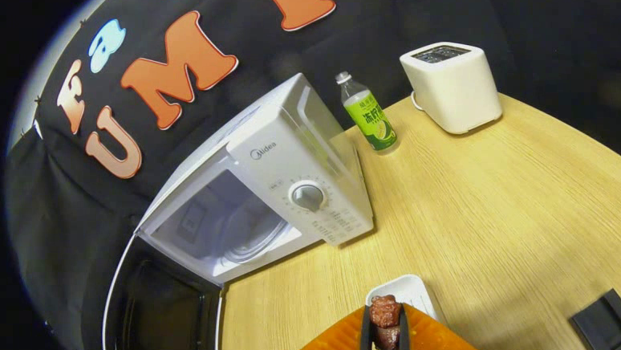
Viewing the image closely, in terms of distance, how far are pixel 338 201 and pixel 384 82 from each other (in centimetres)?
50.3

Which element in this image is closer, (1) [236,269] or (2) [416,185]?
(2) [416,185]

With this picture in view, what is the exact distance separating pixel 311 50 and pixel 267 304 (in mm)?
642

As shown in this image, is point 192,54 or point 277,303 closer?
point 277,303

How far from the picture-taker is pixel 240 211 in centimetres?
55.3

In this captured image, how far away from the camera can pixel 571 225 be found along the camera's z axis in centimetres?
15.6

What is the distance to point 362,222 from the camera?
1.041 ft

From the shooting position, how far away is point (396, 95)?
0.664 m

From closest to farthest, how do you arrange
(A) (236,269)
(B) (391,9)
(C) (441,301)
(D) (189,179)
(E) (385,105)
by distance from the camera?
(C) (441,301) → (D) (189,179) → (A) (236,269) → (B) (391,9) → (E) (385,105)

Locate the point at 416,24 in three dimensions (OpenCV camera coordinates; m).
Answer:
(0.242, -0.469, 0.531)

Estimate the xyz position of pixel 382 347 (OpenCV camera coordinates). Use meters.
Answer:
(0.030, 0.099, 0.098)

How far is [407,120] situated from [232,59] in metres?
0.493

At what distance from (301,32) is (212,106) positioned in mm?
330

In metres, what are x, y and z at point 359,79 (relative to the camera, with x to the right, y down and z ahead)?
(0.116, -0.294, 0.641)

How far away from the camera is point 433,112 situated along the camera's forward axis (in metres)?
0.413

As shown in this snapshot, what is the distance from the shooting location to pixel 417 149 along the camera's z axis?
0.424 m

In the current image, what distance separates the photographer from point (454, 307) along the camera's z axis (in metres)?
0.190

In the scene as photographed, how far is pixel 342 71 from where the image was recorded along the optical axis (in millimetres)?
631

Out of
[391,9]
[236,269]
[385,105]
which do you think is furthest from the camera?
[385,105]

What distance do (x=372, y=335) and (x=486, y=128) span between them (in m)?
0.414

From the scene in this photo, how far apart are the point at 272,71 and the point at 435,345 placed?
70.0 centimetres

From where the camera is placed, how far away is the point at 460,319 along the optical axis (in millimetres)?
175

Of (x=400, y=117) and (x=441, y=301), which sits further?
(x=400, y=117)
